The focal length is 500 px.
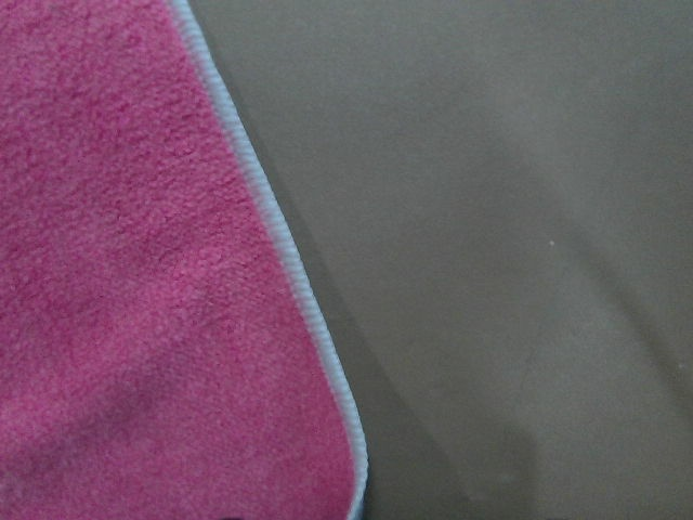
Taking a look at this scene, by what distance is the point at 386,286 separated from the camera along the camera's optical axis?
15.2cm

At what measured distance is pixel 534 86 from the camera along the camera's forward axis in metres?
0.148

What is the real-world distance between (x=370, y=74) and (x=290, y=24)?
28 millimetres

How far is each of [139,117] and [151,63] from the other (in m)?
0.016

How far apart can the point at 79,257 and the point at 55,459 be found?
62mm

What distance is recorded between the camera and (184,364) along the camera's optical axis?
0.151 meters

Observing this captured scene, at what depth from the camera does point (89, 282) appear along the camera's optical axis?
15.1 cm

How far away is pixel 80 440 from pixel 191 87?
11.2 cm

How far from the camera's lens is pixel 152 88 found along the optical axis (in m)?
0.148

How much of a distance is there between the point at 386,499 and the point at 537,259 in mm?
87

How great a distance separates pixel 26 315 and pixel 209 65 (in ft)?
0.309

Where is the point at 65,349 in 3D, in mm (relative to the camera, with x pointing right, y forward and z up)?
(-86, 152, -28)

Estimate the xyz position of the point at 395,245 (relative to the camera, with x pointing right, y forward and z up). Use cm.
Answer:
(1.4, 15.2, 0.4)

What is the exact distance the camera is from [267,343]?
15.1 centimetres

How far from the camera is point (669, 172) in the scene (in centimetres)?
14.8

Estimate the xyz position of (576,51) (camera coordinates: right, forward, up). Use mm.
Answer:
(68, 148, 61)

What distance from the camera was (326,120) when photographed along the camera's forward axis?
0.495 ft

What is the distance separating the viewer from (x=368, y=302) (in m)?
0.153
